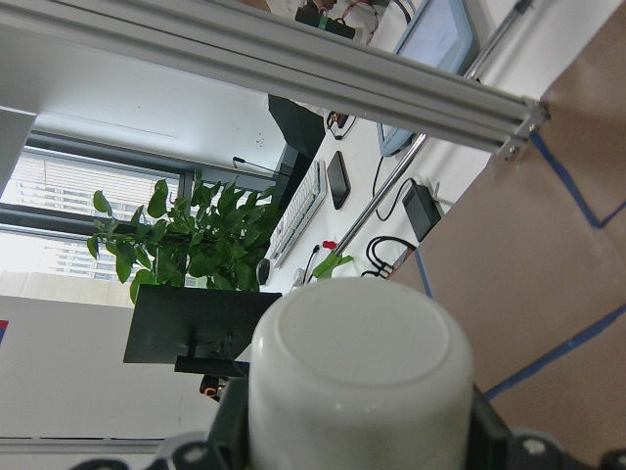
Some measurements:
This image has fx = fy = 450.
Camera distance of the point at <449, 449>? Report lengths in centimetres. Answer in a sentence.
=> From where the picture was taken, the point at <449, 449> is about 10.9 cm away.
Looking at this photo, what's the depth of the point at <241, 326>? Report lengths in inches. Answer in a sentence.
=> Relative to the camera, the point at <241, 326> sits at a depth of 44.6 in.
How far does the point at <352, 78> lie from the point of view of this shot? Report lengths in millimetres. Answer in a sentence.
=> The point at <352, 78> is at a depth of 422 mm.
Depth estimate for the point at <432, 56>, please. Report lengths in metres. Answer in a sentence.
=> In this image, the depth of the point at <432, 56> is roughly 0.803 m.
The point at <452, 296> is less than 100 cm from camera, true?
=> yes
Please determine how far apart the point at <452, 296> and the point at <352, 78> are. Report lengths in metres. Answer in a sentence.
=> As the crow flies, the point at <452, 296> to the point at <352, 78> is 0.319 m.
